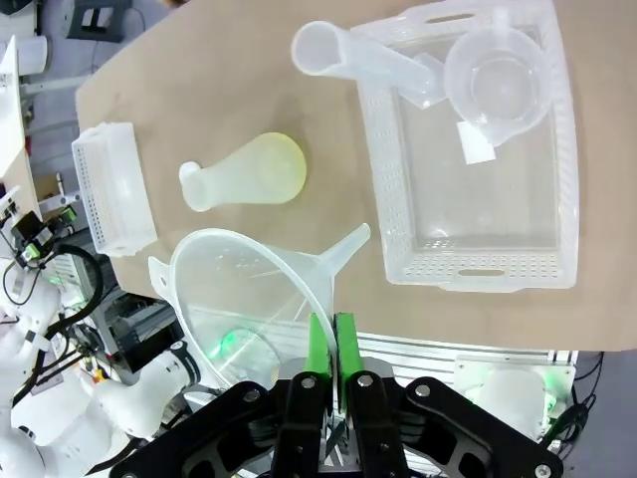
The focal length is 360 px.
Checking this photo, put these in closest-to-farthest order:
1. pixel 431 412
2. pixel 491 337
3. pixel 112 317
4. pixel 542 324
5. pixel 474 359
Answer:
pixel 431 412, pixel 542 324, pixel 491 337, pixel 474 359, pixel 112 317

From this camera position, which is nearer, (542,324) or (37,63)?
(542,324)

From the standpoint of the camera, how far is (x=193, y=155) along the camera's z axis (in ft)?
1.998

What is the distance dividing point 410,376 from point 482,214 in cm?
43.8

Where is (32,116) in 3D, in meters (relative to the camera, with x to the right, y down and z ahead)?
(-3.329, -1.456, 2.989)

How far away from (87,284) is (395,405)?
1940 millimetres

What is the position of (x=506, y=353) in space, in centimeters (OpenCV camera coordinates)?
(33.9, 20.3, 58.2)

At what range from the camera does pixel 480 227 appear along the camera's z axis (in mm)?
412

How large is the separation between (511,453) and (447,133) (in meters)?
0.386

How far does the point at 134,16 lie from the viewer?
161.9cm

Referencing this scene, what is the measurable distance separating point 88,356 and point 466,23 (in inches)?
91.56

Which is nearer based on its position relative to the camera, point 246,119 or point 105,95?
point 246,119

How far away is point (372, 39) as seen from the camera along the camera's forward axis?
1.128 ft

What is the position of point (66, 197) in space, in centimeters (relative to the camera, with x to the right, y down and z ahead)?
(-124.0, -21.8, 143.1)

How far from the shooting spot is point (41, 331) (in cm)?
60.6

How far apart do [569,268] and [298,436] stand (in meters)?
0.344

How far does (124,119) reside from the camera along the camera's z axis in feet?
2.232

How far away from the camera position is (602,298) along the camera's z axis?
1.152ft

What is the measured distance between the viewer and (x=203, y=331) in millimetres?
183

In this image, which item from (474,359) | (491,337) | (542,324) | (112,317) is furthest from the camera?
(112,317)

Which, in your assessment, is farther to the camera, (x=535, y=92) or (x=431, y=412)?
(x=535, y=92)

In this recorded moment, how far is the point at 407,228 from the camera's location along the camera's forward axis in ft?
1.450

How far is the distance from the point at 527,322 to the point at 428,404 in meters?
0.408
